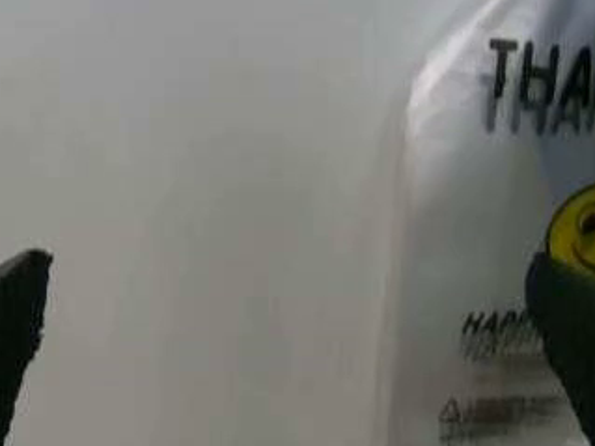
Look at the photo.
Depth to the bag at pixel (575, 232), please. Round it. I'd say 0.47 m.
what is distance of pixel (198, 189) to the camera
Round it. About 0.47 m from the camera.
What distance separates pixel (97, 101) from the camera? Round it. About 0.45 m from the camera.
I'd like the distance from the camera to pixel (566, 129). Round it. About 0.44 m.
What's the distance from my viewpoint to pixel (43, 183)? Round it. I'd say 0.46 m.
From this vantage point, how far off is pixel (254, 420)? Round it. Close to 0.51 m.
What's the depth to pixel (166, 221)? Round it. Pixel (166, 221) sits about 0.47 m away.
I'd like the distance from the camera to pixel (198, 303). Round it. Somewhere near 0.49 m.
